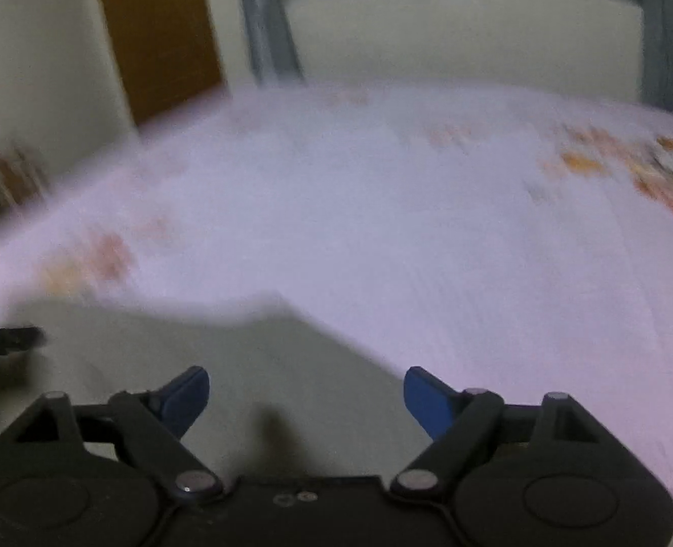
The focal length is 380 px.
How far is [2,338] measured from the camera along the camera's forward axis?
7.83 inches

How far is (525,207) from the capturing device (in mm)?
327

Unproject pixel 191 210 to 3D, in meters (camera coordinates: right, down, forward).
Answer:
(-0.171, -0.076, 0.421)

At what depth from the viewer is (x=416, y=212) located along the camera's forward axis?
0.34 meters

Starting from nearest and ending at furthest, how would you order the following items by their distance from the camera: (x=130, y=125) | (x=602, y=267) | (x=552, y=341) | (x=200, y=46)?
(x=552, y=341)
(x=602, y=267)
(x=200, y=46)
(x=130, y=125)

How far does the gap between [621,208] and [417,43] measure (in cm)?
134.3

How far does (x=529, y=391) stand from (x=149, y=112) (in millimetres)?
2441

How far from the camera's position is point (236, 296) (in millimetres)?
278

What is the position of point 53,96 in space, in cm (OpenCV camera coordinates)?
(-164.3, -107.5, 157.4)

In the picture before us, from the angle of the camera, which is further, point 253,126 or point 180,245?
point 253,126

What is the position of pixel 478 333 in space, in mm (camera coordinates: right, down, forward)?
(88, 36, 218)

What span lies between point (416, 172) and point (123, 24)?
2.29 meters

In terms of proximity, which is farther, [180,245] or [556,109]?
[556,109]

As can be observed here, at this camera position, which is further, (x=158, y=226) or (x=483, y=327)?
(x=158, y=226)

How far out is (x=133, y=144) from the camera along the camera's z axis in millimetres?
755

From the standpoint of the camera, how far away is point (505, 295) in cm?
24.0

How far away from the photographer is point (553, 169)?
0.39 metres

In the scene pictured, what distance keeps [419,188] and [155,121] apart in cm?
219.9

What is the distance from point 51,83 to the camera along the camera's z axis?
1.53 metres

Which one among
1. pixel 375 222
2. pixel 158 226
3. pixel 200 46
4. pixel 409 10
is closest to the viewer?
pixel 375 222

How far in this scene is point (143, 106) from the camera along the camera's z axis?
196.0 cm

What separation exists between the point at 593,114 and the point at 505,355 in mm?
724

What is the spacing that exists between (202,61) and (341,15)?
31.15 inches
